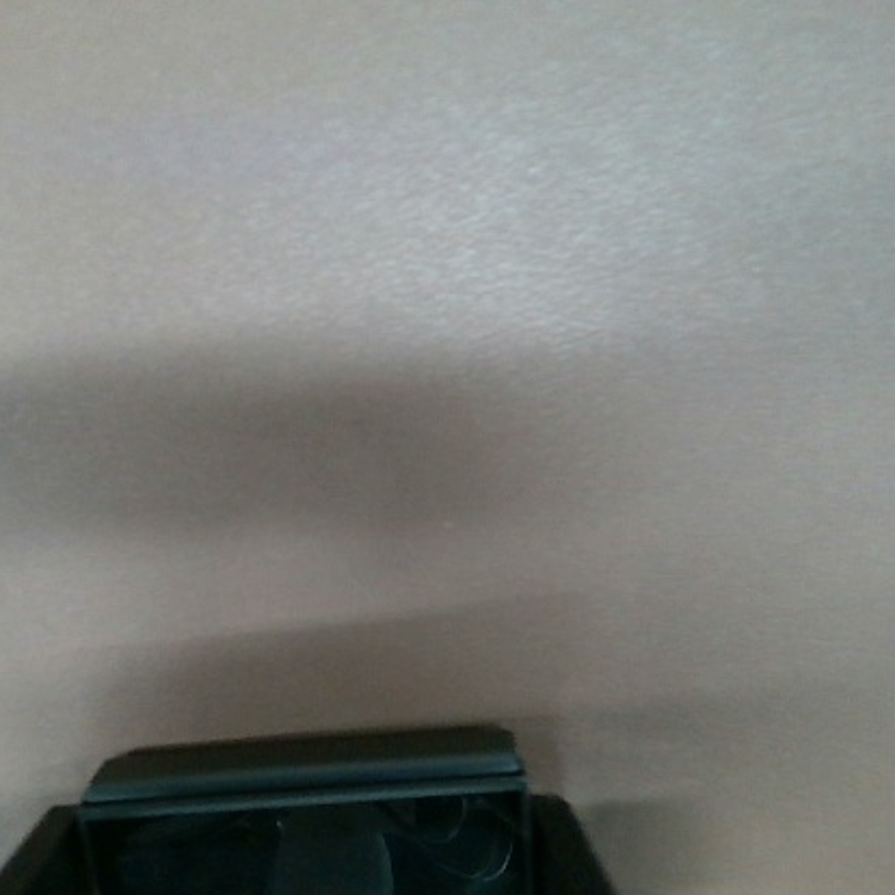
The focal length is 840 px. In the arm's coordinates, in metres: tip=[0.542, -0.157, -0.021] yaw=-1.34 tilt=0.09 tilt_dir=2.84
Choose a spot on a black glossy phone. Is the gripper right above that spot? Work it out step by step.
Black glossy phone: pixel (297, 777)
Spot straight below the gripper: (311, 826)
Offset right in the picture: about 0.002 m
Offset up in the picture: about 0.025 m
Picture right, in the arm's axes = (cos(yaw), sin(yaw)) = (cos(-1.34), sin(-1.34)) = (0.229, -0.973)
Picture up, in the arm's axes = (-sin(yaw), cos(yaw)) = (0.973, 0.229)
Move = offset right * picture right + offset up * picture up = 0.002 * (0.229, -0.973) + 0.025 * (0.973, 0.229) = (0.025, 0.004) m
Target = tip + move = (0.542, -0.157) + (0.025, 0.004) = (0.567, -0.153) m
Length of the move = sqrt(0.025^2 + 0.004^2) = 0.025 m
Lined up (within 0.02 m)? 0.025 >= 0.02, so no
